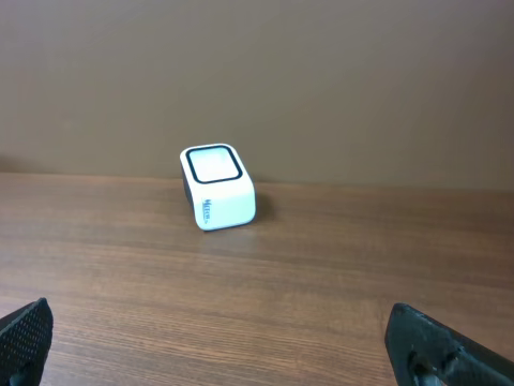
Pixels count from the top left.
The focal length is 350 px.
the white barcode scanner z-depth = 0.483 metres
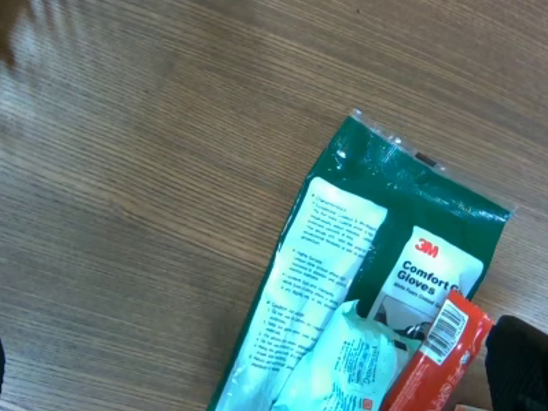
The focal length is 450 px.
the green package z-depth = 0.271 metres
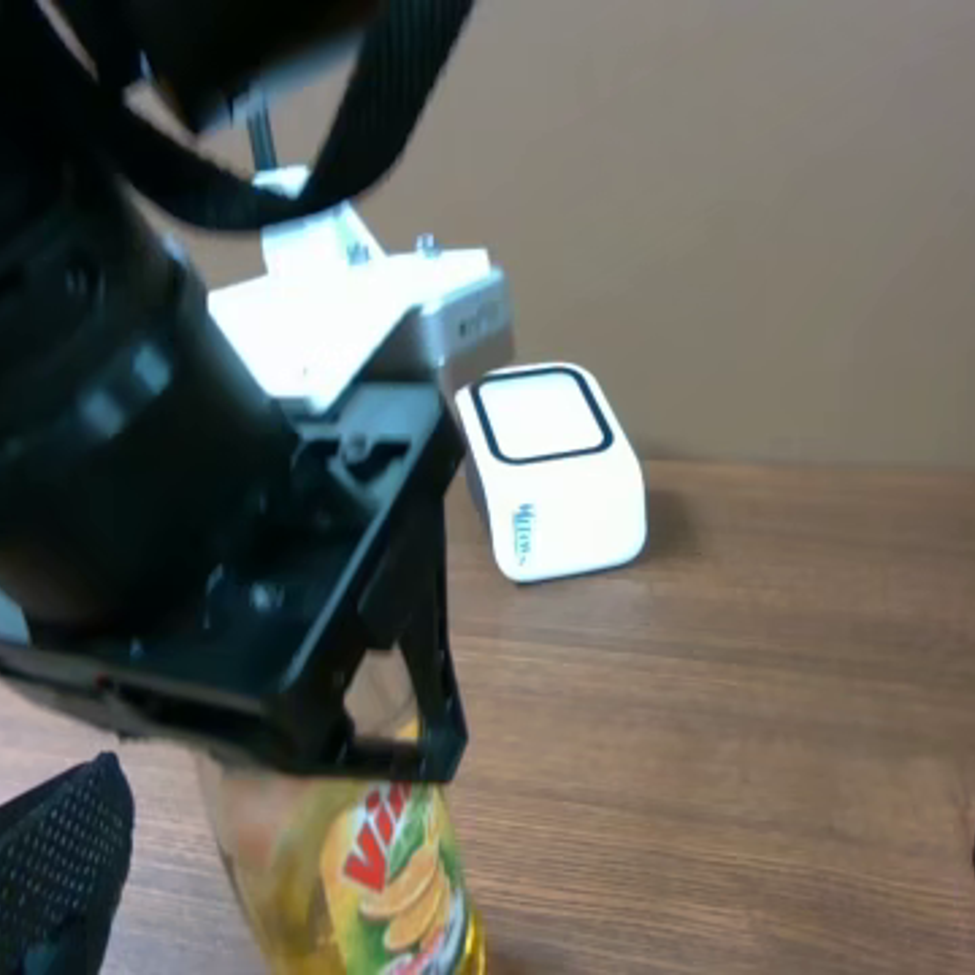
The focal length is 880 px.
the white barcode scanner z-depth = 0.482 metres
